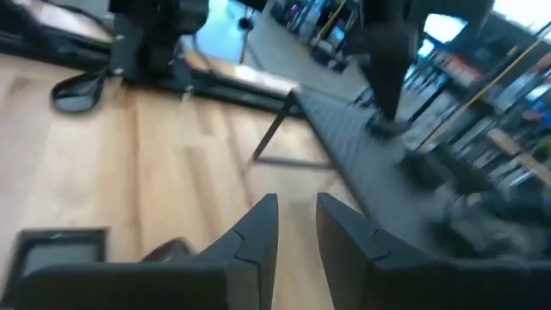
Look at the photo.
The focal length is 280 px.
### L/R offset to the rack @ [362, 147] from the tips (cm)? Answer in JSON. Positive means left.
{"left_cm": -10.3}

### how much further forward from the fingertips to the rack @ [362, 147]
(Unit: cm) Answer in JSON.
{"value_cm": 24.6}

